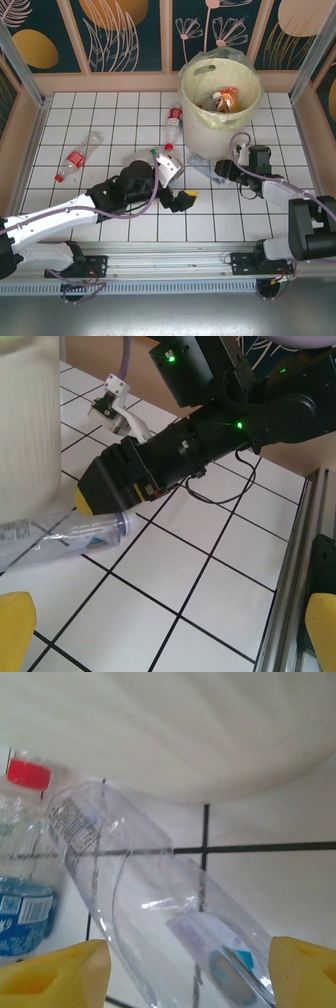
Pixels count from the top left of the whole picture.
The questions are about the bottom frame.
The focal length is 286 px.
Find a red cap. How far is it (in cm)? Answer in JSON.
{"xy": [29, 774], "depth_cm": 23.1}
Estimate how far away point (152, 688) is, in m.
0.074
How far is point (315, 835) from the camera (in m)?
0.130
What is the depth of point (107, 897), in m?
0.198
